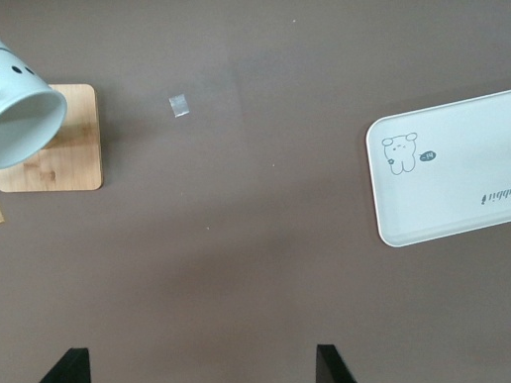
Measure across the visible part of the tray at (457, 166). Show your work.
Real size ≈ 22.0 cm
Edges: (448, 104), (475, 229)
Size in the image = √((475 − 448)² + (229 − 104)²) = 128 px
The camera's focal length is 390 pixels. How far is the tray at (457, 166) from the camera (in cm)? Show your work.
Distance from the camera = focal length × real size ÷ size in the image = 390 × 22.0 ÷ 128 = 67.0 cm
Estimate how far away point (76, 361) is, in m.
0.137
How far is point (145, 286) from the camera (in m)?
0.644
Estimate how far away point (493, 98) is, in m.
0.619
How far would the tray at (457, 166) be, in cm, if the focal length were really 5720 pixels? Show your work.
Distance from the camera = focal length × real size ÷ size in the image = 5720 × 22.0 ÷ 128 = 983.1 cm
